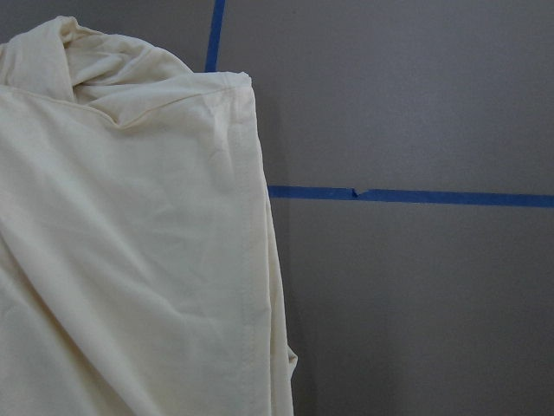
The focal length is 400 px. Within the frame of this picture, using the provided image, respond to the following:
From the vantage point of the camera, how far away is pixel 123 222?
30.6 centimetres

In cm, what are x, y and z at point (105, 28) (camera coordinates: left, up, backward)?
(16.9, 17.4, -39.0)

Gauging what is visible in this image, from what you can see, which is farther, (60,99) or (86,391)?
(60,99)

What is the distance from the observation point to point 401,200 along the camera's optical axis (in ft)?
0.998

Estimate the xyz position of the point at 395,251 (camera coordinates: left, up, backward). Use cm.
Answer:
(-8.5, -3.3, -28.9)

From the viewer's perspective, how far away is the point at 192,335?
27.4 centimetres

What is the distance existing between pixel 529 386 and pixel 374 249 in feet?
0.422

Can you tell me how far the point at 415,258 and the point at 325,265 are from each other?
64 mm

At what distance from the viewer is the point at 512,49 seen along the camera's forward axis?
349 mm

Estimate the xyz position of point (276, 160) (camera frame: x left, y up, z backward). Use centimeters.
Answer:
(0.1, 3.7, -32.5)

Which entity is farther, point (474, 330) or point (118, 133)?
point (118, 133)

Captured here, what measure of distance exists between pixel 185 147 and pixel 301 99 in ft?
0.352

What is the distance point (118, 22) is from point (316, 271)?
1.018 feet

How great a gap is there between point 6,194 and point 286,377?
0.246 m

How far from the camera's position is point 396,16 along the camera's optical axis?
0.371 m

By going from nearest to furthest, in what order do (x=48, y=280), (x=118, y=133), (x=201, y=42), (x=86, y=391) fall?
(x=86, y=391), (x=48, y=280), (x=118, y=133), (x=201, y=42)

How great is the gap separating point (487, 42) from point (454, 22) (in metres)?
0.034

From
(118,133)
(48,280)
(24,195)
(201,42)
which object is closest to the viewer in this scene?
(48,280)

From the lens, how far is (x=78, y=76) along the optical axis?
0.363 metres

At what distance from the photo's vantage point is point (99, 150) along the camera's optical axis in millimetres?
329

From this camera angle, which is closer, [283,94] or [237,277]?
[237,277]

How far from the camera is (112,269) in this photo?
0.291 metres

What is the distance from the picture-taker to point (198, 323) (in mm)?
276
